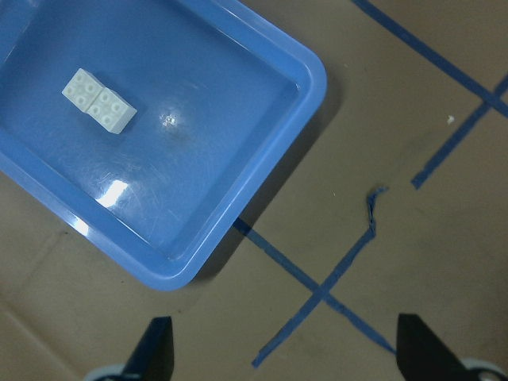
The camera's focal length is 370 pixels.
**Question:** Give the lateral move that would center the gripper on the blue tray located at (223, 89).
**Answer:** 1.8 inches to the left

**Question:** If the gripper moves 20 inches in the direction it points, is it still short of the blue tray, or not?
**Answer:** no

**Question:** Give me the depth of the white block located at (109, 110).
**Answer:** 14.3 inches

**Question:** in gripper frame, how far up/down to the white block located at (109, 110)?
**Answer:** 4.5 inches up

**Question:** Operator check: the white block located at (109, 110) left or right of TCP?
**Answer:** left

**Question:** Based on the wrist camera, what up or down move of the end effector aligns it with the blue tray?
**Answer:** 5.3 inches up

